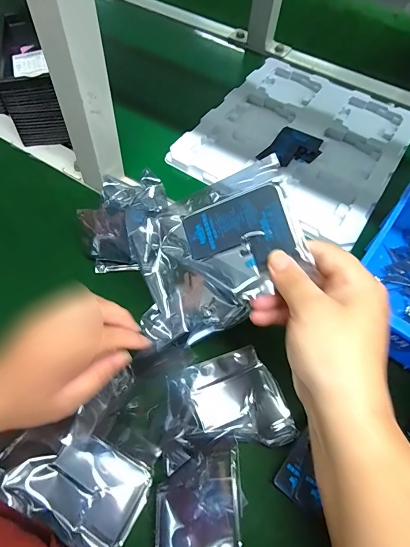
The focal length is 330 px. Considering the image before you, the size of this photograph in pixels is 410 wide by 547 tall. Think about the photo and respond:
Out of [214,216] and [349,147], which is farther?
[349,147]

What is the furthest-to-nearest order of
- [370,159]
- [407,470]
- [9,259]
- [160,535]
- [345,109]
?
[345,109] > [370,159] > [9,259] > [160,535] > [407,470]

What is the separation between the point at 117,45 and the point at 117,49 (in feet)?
0.045

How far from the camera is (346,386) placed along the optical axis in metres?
0.179

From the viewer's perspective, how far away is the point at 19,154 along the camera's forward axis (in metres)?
0.472

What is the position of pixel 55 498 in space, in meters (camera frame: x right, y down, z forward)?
(-0.123, 0.184, 0.260)

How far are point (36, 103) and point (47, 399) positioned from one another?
390 millimetres

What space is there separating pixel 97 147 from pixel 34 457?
0.322 metres

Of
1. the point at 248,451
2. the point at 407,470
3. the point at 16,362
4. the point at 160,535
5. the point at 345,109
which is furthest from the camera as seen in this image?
the point at 345,109

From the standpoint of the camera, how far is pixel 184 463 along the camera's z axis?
27.8 centimetres

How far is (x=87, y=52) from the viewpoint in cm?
30.7

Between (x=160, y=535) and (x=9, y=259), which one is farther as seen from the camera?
(x=9, y=259)

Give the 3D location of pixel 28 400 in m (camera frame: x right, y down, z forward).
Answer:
(-0.120, 0.086, 0.216)

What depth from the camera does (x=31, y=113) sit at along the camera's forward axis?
1.451 feet

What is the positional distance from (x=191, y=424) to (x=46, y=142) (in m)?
0.431

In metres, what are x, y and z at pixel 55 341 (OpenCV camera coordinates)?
(-0.102, 0.047, 0.220)

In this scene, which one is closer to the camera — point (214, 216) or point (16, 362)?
point (16, 362)

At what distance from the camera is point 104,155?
15.70 inches

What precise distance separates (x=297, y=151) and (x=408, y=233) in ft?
0.600

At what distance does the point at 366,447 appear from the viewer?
175 mm

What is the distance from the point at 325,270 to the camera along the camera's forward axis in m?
0.223

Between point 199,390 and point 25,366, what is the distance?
0.156 m

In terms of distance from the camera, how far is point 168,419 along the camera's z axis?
297 millimetres
